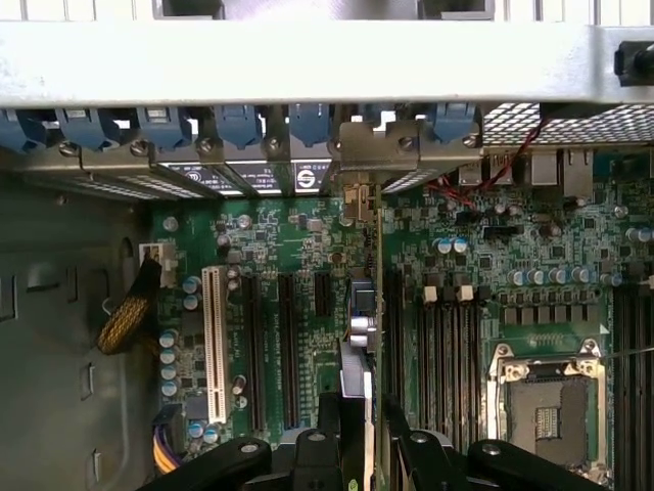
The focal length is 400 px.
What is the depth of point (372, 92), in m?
0.081
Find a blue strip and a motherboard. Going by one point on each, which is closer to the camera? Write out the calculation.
Blue strip: pixel (237, 122), depth ≈ 10.7 cm
Motherboard: pixel (516, 285), depth ≈ 24.1 cm
Compare the depths: 10.7 < 24.1
Closer to the camera: blue strip
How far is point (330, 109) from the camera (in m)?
0.113
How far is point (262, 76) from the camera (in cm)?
7.9
